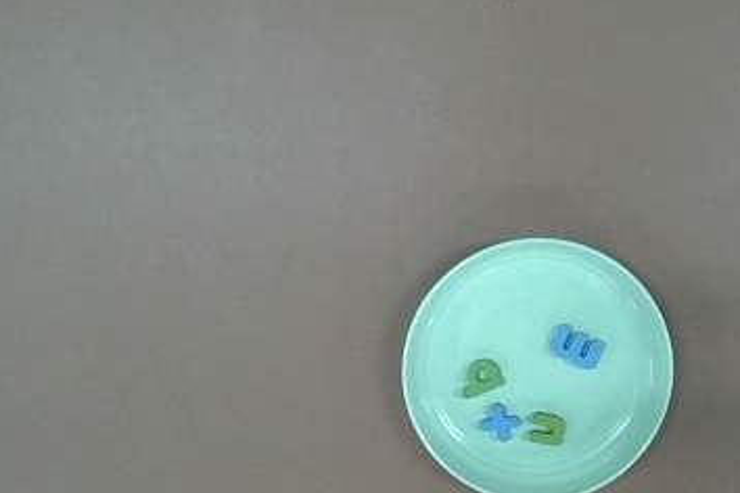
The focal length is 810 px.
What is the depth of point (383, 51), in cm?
58.3
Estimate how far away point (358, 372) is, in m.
0.621
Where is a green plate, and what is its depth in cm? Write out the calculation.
Position in the image: (536, 410)
Endpoints: (402, 370), (672, 370)
Apparent span = 672 - 402 = 270 px
Real span ≈ 19.9 cm
Distance = focal length × real span / apparent span = 810 × 19.9 / 270 = 59.7 cm
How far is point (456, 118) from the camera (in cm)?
59.2
